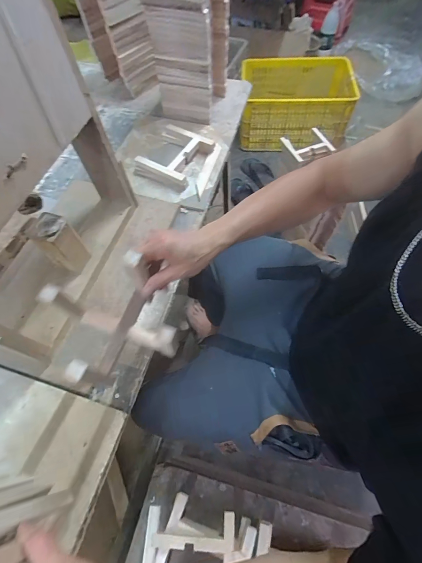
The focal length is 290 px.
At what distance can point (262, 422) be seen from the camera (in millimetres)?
496

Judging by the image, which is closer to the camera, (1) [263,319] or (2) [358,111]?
(1) [263,319]

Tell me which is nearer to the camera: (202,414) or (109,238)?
(202,414)

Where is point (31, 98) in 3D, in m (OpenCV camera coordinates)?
(-0.236, -0.240, 0.379)

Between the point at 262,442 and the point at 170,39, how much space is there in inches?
35.91

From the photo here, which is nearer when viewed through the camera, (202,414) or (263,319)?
(202,414)

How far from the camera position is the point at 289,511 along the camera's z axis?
618mm

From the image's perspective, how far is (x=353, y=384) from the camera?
1.229ft

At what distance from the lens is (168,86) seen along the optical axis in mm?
803

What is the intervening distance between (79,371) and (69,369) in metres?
0.011

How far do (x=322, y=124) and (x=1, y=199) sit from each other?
157.0 cm

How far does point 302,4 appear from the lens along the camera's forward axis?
1989mm

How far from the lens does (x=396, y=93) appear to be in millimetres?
1776

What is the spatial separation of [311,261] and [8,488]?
2.029 ft

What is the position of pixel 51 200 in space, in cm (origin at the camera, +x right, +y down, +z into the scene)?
(-41.4, -21.1, 75.0)

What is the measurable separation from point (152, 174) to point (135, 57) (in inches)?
15.90

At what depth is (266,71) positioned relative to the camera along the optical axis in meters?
1.603

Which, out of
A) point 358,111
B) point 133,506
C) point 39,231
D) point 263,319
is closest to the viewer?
point 39,231

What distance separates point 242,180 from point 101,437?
142.7 centimetres

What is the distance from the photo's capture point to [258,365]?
0.559 metres

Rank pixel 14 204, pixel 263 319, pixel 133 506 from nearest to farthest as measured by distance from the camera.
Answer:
pixel 14 204, pixel 263 319, pixel 133 506

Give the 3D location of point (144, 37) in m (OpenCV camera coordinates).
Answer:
(-0.191, -0.704, 0.833)

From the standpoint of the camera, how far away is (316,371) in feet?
1.336
